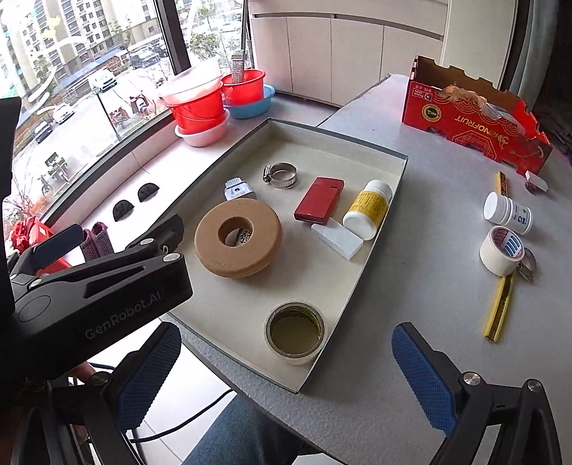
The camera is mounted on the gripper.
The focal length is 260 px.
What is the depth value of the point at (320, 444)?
Close to 14.8 cm.
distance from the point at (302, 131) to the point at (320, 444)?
Looks like 36.0 cm.
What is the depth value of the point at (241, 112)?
That's 140.9 cm.
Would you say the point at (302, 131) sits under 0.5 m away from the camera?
Yep
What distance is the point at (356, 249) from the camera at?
Somewhere near 23.6 cm.
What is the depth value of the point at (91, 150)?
The point at (91, 150) sits about 108.3 cm away.
